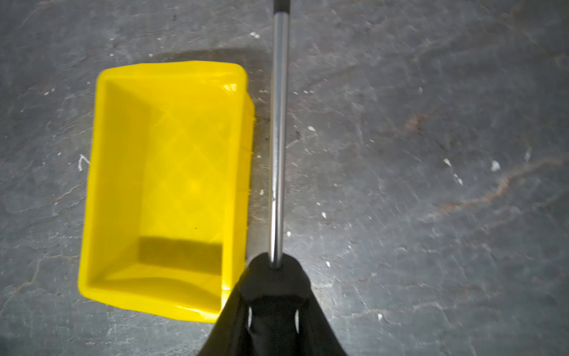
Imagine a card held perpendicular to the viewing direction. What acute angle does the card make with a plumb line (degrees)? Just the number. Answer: 82
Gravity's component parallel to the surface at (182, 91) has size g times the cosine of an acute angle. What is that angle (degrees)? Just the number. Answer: 7
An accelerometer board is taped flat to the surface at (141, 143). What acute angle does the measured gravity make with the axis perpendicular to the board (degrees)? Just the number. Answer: 89
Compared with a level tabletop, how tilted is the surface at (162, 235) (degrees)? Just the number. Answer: 1
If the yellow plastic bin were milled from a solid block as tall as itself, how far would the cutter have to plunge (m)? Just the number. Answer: 0.070
